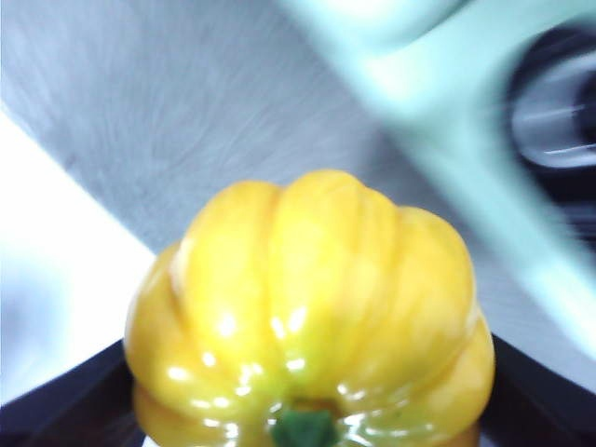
- Depth estimate for the spot at pixel (375, 151), please. I need it in centimetres.
- Around 20.0 centimetres
- Which object has the greater depth, the spot at pixel (181, 216) or the spot at pixel (259, 41)?
- The spot at pixel (181, 216)
- Tell me the distance between the camera and the spot at pixel (255, 88). I need it in centimetres.
- Around 19.7 centimetres
- How far into the scene is the spot at pixel (160, 264), counting from the camera? I need it in centimetres.
- Around 9.0 centimetres
